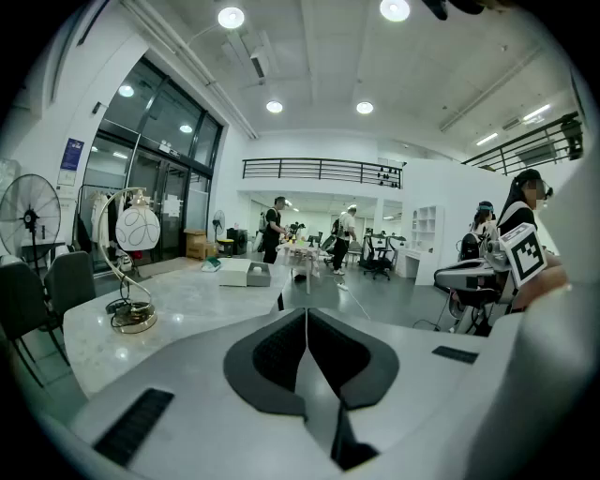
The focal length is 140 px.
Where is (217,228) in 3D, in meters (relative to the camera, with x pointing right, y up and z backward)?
(-2.562, 0.365, -3.850)

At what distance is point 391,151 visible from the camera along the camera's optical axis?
503.6cm

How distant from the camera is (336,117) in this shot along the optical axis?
3.767 meters

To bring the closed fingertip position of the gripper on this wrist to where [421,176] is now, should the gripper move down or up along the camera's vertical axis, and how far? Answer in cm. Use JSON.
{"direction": "up", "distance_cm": 183.5}

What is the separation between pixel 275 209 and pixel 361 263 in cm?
316.0

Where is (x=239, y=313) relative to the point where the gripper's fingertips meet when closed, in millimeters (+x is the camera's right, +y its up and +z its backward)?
(-226, -200, -323)

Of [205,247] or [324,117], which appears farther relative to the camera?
[324,117]

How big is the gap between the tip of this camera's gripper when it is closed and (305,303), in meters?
1.962

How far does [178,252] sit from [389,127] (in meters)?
7.568

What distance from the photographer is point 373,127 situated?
3.876 meters

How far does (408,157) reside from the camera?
4.956 m

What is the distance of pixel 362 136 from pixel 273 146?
3432mm

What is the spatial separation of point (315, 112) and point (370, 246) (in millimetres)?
4499

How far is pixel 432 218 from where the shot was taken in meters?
2.590

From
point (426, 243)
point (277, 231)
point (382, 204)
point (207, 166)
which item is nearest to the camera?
point (277, 231)

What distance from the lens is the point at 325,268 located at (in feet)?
12.195

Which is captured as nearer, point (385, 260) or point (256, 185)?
point (385, 260)

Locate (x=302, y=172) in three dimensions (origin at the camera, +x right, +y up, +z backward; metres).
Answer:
(-0.014, 2.413, -4.764)

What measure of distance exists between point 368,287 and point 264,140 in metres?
6.175

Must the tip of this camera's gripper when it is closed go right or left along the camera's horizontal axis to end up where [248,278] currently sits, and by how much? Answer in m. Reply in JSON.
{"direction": "left", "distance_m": 0.271}

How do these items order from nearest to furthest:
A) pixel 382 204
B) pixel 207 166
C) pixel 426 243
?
pixel 426 243 < pixel 207 166 < pixel 382 204

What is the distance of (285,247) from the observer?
2.086m

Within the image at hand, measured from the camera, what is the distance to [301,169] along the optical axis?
15.658ft

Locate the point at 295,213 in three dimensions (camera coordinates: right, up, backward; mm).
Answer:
(-339, 1326, -6801)

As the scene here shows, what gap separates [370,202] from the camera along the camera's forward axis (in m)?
4.959

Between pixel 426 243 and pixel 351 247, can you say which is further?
pixel 351 247

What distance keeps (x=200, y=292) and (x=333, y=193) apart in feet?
15.090
